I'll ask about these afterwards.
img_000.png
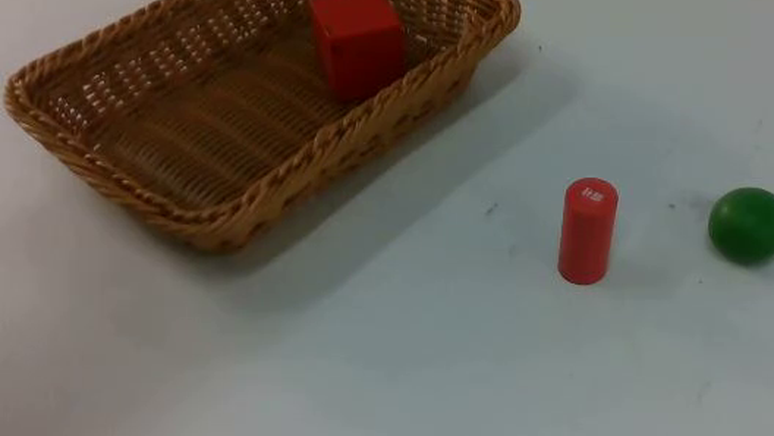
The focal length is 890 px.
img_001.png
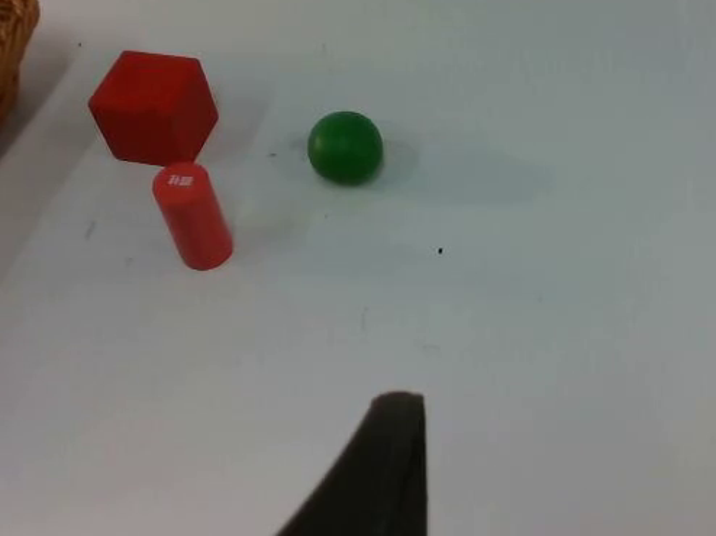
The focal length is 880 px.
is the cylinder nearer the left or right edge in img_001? left
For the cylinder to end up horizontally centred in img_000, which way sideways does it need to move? left
